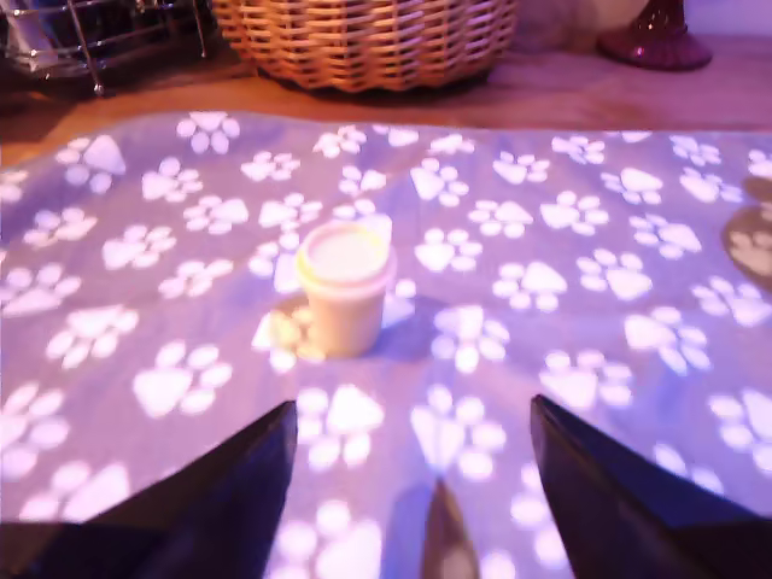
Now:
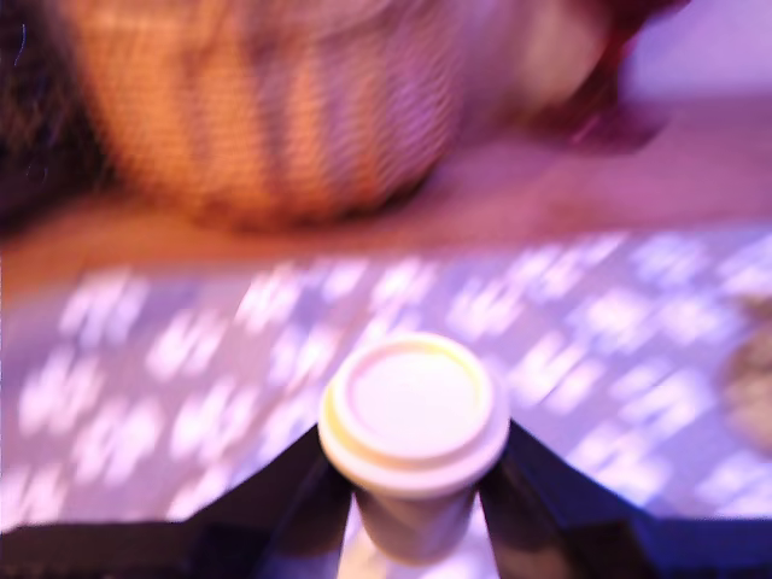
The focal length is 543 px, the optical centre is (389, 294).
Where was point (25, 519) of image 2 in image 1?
[144, 250]
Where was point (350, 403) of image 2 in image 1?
moved
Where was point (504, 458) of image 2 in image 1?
on the gripper
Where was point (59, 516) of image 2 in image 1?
[170, 251]
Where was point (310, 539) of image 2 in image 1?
on the gripper
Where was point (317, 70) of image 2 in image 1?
out of view
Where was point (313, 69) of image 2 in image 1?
out of view
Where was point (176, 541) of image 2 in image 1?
on the gripper
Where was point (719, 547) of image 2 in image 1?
on the gripper
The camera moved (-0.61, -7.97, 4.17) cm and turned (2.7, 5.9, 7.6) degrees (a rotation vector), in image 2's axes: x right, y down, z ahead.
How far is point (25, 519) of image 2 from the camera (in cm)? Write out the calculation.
In image 1: (144, 250)
Lens distortion: small
Corrected for the turn = (144, 250) rotated by (-2.7, -5.9, -7.6) degrees = (71, 312)
Parallax in y = 312 - 519 = -207 px
Pixels from centre = 312 - 294 = 18 px
Depth = (focal length * move down - pixels from centre * move ahead) / parallax = (543 * (-7.97) - 18 * 4.17) / (-207) = (-4327.71 - 75.06) / (-207) = -4402.77 / (-207) = 21.3 cm
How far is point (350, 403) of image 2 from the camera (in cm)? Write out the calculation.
In image 1: it moved, so can't triangulate
Estimated depth: about 10.0 cm
